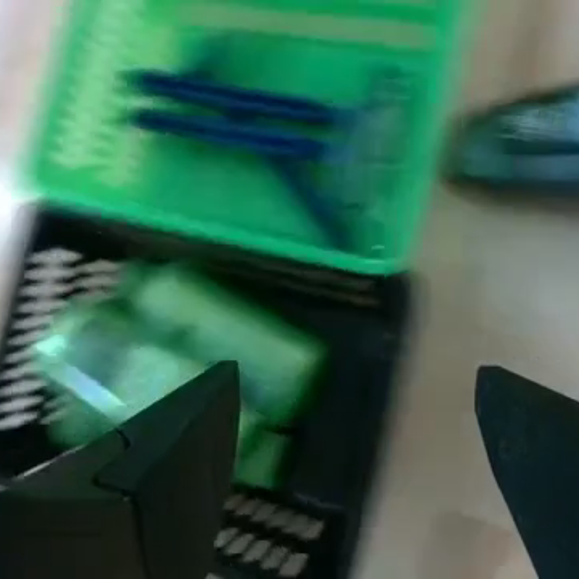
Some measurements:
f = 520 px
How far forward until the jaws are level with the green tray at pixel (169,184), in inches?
5.9 in
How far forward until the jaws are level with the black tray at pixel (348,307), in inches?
4.1 in
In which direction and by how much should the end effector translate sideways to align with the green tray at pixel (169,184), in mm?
77 mm to the left
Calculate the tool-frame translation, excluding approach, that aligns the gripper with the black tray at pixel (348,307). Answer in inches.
0.2 in to the right, 0.9 in down
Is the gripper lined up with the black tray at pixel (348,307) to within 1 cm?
no
